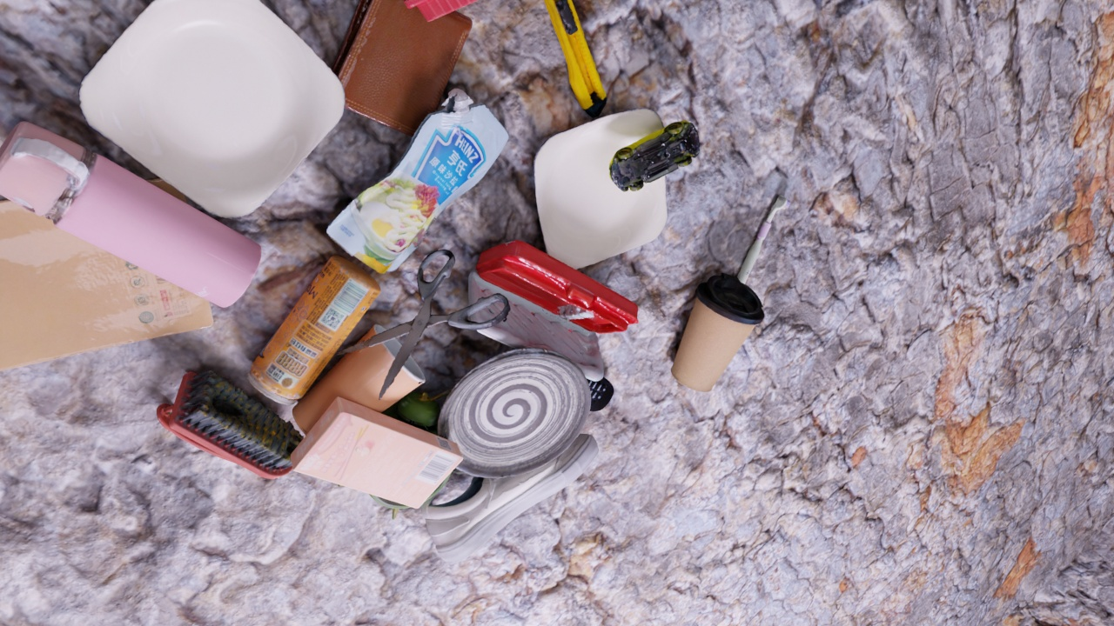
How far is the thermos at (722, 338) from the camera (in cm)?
103.8
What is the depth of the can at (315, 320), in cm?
77.7
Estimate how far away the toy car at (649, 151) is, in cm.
85.5
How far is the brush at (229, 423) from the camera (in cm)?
78.8
